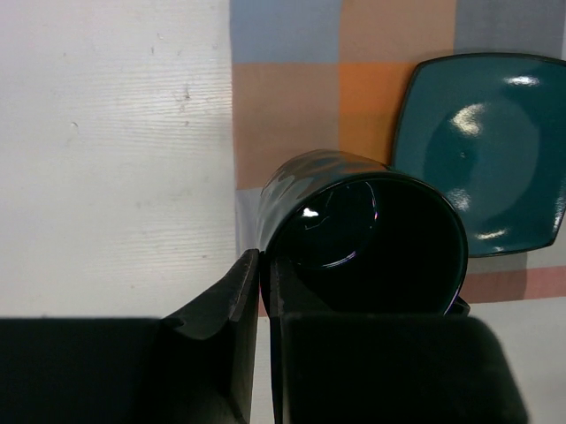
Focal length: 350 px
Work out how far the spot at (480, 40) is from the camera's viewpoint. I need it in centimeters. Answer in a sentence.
The distance between the lens and the spot at (480, 40) is 30.4cm.
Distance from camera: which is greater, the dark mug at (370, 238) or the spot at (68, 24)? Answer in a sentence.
Of the dark mug at (370, 238) and the spot at (68, 24), the one farther from the camera is the spot at (68, 24).
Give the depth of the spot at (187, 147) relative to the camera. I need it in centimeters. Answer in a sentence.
In this image, the depth of the spot at (187, 147) is roughly 30.1cm.
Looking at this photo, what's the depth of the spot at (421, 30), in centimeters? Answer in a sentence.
The depth of the spot at (421, 30) is 29.6cm.
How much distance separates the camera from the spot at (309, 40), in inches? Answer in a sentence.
The distance from the camera to the spot at (309, 40) is 11.3in.
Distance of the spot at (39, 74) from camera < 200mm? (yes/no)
no
